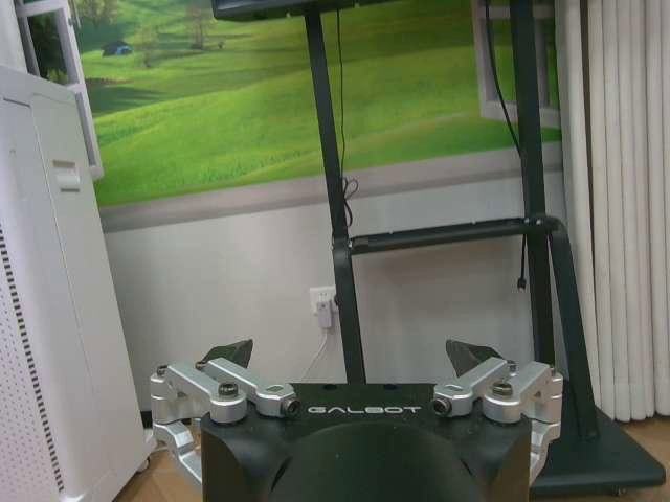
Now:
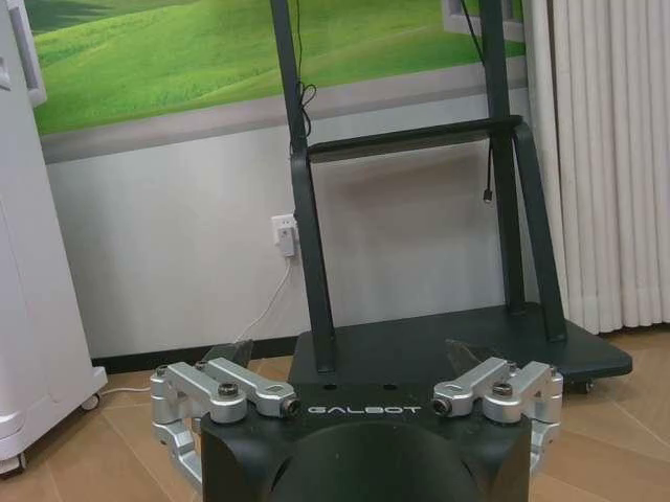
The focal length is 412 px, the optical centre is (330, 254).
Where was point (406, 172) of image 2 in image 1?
[441, 249]
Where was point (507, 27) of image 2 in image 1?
[543, 114]
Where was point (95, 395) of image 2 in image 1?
[147, 459]
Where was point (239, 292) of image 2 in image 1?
[278, 356]
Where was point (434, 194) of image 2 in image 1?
[468, 270]
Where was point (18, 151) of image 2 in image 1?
[86, 246]
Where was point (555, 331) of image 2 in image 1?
[586, 424]
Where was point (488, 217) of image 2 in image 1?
[520, 293]
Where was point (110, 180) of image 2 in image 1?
[160, 249]
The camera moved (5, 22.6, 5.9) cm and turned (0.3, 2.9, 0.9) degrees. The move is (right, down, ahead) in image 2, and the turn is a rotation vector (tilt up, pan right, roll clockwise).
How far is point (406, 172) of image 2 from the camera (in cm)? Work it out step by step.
Same point in image 1: (441, 249)
Lens distortion: small
Without the rotation = (441, 249) rotated by (-0.3, -2.9, -0.9) degrees = (419, 250)
Parallax in y = 250 − 172 = 78 px
Pixels from centre = 250 − 254 = -4 px
Depth = (focal length × move down − pixels from centre × move ahead) / parallax = (412 × 22.6 − (-4) × 5.9) / 78 = (9311.2 − (-23.6)) / 78 = 9334.8 / 78 = 119.7 cm
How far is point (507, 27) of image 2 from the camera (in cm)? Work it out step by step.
Same point in image 1: (543, 114)
Lens distortion: small
Without the rotation = (543, 114) rotated by (-0.3, -2.9, -0.9) degrees = (515, 117)
Parallax in y = 117 − 27 = 90 px
Pixels from centre = 117 − 254 = -137 px
Depth = (focal length × move down − pixels from centre × move ahead) / parallax = (412 × 22.6 − (-137) × 5.9) / 90 = (9311.2 − (-808.3)) / 90 = 10119.5 / 90 = 112.4 cm
